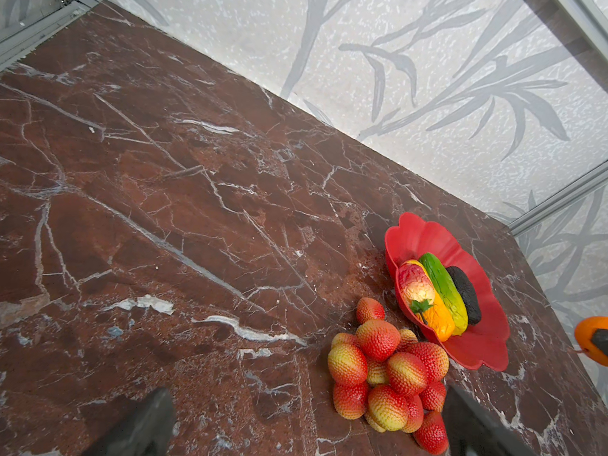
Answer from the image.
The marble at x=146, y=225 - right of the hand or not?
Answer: No
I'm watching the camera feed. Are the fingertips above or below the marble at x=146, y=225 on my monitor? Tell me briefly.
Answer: In the photo, the fingertips are below the marble at x=146, y=225.
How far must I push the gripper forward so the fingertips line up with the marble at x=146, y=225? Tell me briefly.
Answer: 9 inches ahead.
